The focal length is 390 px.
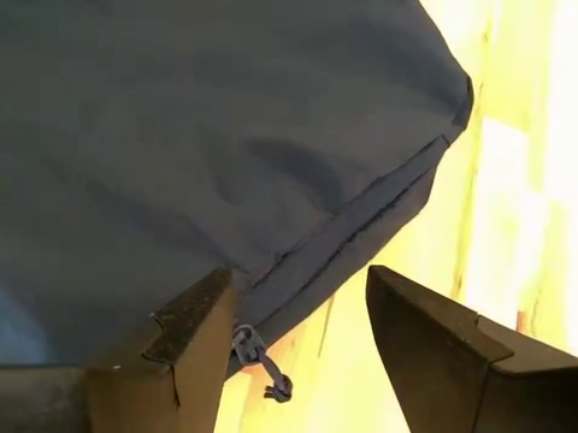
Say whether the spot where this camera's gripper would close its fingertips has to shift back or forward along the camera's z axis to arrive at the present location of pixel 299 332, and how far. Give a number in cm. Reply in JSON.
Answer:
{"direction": "forward", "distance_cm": 13.3}

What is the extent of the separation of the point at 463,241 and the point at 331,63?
0.162m

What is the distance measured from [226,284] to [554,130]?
0.374 meters

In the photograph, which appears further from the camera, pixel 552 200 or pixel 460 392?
pixel 552 200

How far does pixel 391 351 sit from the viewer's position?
9.0 centimetres

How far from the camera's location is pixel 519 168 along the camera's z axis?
1.085 ft

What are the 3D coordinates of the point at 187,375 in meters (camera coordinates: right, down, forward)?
(-0.016, 0.026, 0.062)

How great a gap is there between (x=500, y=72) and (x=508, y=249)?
164mm

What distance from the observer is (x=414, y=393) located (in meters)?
0.081

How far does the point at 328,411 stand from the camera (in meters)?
0.233

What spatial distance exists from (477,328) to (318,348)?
0.184 metres

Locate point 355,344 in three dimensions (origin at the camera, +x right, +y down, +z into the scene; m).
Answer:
(0.042, 0.081, 0.249)

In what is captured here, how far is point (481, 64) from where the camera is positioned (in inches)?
13.88

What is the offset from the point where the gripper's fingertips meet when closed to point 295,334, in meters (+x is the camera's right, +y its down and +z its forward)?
(-0.001, 0.054, 0.132)

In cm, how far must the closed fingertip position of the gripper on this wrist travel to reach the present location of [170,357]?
5.7

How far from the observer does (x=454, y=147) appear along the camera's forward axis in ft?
1.041

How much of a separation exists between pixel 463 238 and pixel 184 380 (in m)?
0.276

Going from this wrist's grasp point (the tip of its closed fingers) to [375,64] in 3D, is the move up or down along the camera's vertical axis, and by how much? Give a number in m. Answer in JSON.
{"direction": "up", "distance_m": 0.112}

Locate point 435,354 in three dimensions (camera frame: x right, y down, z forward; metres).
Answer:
(0.027, 0.025, 0.073)

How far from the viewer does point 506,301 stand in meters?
0.291

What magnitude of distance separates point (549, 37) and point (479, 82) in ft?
0.369

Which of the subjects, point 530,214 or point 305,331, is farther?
point 530,214

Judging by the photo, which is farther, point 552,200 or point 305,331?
point 552,200

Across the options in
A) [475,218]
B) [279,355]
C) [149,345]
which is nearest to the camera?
[149,345]

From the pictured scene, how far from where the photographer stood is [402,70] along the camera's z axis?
24.1 cm

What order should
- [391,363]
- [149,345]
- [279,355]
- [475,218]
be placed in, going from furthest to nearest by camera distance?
[475,218] → [279,355] → [391,363] → [149,345]

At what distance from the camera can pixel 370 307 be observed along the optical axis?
0.340 feet
